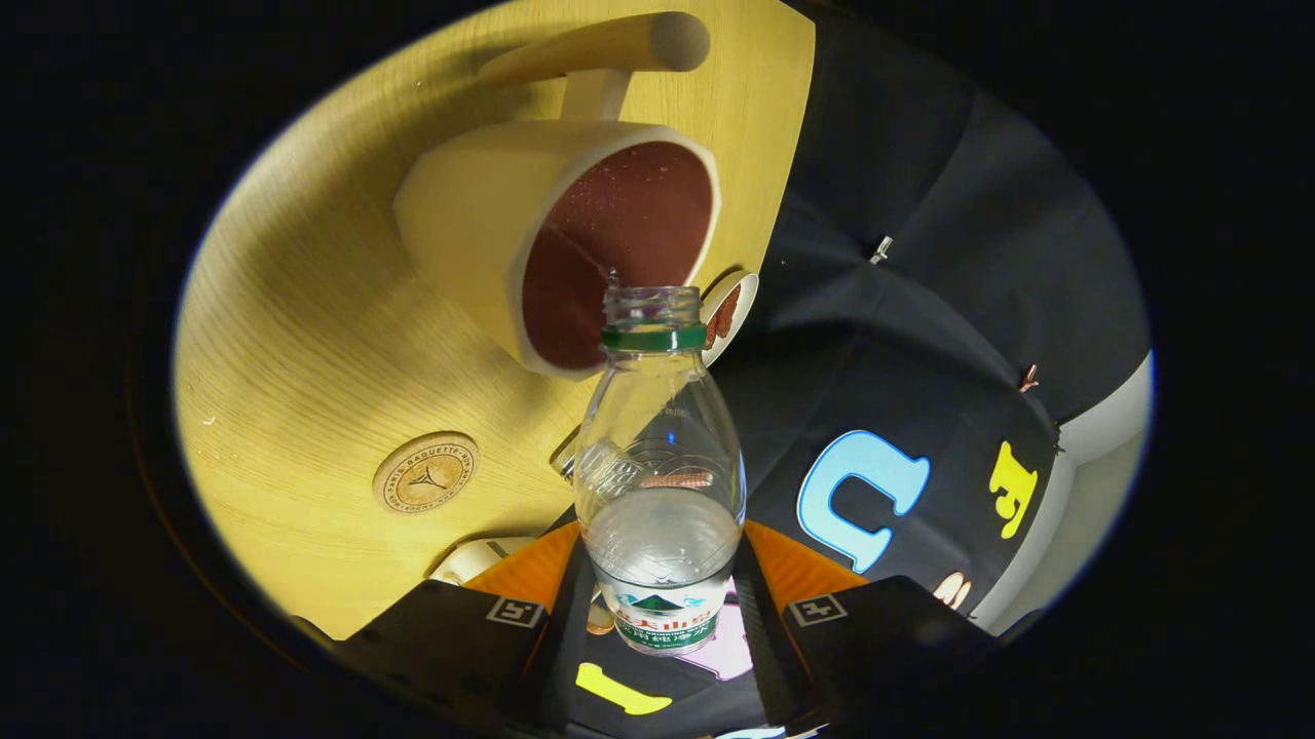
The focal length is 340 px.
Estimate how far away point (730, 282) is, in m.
0.500
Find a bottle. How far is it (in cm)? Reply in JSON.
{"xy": [660, 468], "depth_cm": 9.0}
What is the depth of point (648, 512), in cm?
9.0
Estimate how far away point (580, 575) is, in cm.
9.3
